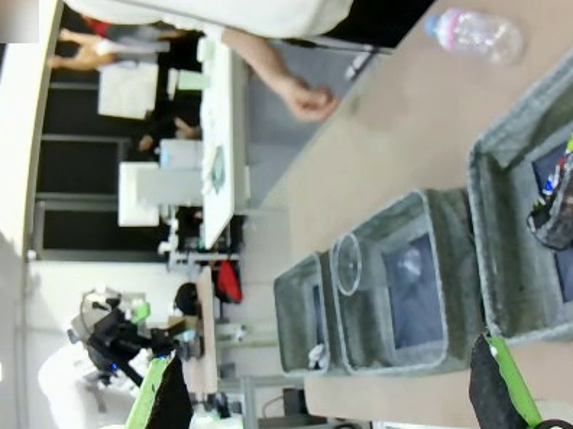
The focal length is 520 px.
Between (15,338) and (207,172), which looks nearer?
(207,172)

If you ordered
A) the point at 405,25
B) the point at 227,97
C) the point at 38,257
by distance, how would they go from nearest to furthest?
the point at 405,25 < the point at 227,97 < the point at 38,257

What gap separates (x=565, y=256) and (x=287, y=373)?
744 millimetres

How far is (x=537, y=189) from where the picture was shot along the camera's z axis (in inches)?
20.75

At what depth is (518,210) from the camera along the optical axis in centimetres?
55.0

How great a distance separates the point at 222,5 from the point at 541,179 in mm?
591

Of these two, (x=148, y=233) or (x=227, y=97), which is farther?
(x=148, y=233)

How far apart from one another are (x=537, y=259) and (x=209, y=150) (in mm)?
2109

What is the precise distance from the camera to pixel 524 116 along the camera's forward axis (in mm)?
472

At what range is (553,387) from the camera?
49.5 centimetres

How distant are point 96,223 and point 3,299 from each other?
1845 mm

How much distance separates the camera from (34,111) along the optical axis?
6470 millimetres

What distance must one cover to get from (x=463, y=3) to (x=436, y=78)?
4.70 inches

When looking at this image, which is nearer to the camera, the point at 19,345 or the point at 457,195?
the point at 457,195

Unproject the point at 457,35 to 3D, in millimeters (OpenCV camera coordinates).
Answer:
(208, -221, 604)

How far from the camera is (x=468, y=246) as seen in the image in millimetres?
611

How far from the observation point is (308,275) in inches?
45.33

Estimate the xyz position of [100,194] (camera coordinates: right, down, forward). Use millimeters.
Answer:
(-2394, -263, 6575)

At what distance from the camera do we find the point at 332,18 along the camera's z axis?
876 mm

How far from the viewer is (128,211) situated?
5693 mm

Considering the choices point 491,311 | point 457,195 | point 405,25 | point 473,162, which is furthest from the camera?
point 405,25

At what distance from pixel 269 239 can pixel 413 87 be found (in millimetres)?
3516

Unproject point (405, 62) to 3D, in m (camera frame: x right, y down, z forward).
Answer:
(0.189, -0.243, 0.813)
